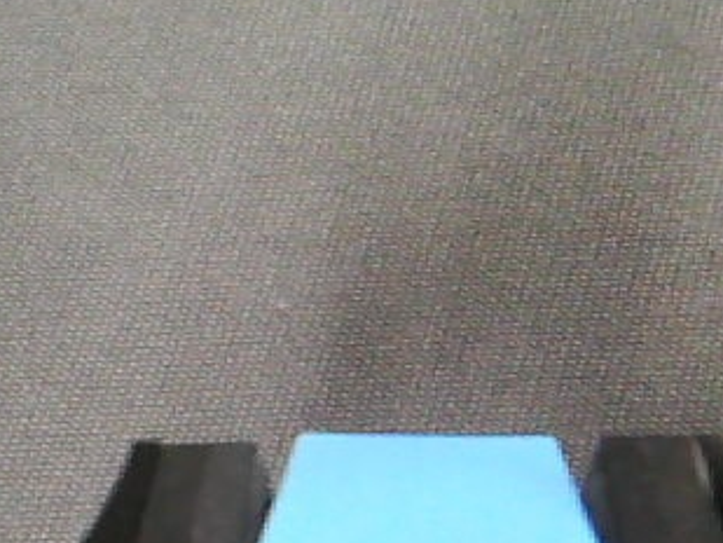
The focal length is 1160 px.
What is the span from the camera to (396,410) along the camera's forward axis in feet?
0.892

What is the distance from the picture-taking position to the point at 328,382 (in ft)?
0.900

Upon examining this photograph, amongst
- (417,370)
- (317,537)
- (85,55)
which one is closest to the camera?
(317,537)

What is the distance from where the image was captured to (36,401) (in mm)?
278

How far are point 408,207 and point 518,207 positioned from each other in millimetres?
27

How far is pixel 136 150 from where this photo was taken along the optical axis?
0.946ft

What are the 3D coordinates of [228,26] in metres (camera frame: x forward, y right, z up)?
(0.293, -0.034, 0.062)

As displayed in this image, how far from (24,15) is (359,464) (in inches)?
8.83

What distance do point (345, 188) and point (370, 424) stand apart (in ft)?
0.188

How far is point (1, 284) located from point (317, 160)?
0.081 meters

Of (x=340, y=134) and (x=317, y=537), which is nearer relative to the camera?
(x=317, y=537)

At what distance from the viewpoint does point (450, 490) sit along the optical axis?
10.2 cm

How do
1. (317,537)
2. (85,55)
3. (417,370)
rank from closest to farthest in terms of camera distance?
(317,537)
(417,370)
(85,55)

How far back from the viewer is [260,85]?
0.951 ft

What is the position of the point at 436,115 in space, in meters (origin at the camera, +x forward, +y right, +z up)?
(0.285, 0.018, 0.039)

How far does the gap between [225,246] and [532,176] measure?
76 millimetres

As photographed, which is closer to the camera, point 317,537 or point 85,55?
point 317,537

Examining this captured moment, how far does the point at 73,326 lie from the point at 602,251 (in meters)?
0.127

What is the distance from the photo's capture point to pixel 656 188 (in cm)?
27.8

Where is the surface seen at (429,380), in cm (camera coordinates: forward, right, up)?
(27.3, 1.6, -2.5)

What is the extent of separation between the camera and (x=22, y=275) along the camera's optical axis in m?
0.284

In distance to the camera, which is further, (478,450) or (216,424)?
(216,424)

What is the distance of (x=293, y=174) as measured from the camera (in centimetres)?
28.5
